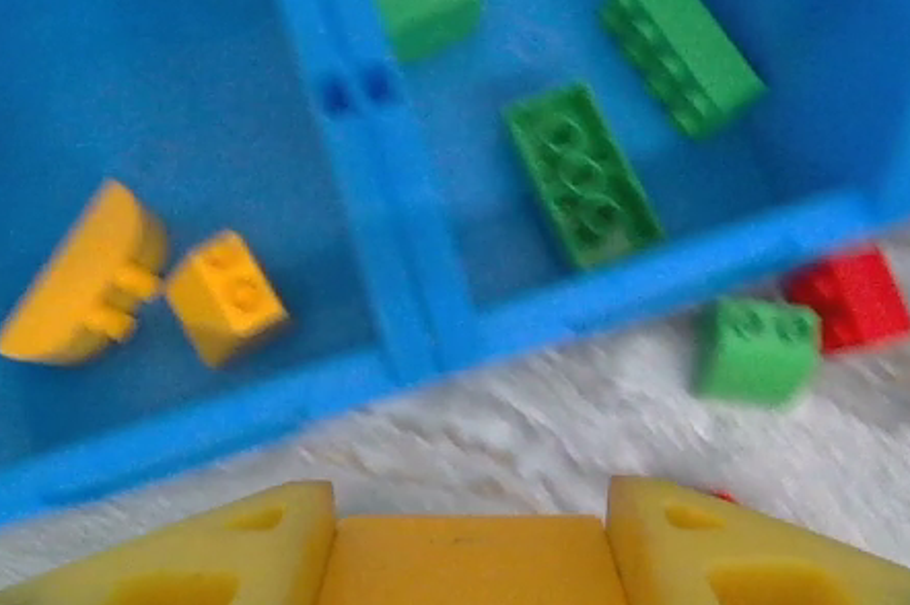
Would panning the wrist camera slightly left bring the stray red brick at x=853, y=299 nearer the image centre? no
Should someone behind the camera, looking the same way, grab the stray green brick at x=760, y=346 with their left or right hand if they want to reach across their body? left
